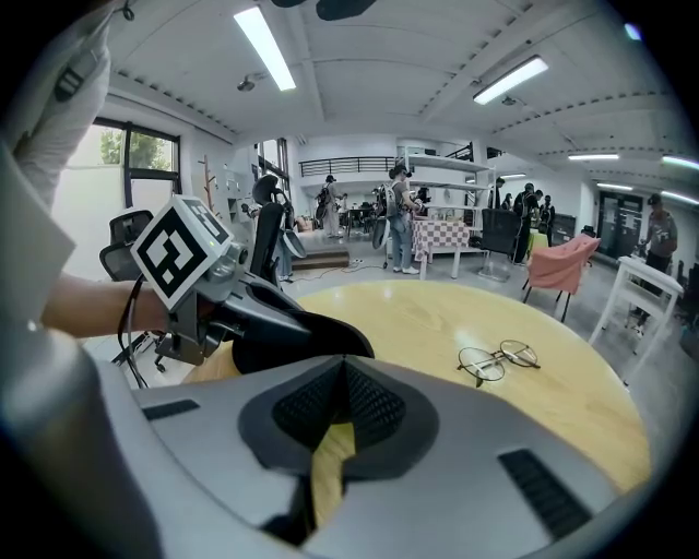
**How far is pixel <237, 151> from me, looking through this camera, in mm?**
2731 mm

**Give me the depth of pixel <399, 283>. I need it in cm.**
37.2 cm

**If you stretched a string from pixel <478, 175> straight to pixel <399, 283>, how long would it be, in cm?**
428.6 cm

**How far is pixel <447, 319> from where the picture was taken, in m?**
0.239 m

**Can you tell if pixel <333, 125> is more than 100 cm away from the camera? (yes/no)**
yes

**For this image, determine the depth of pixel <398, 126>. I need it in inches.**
101.0 in

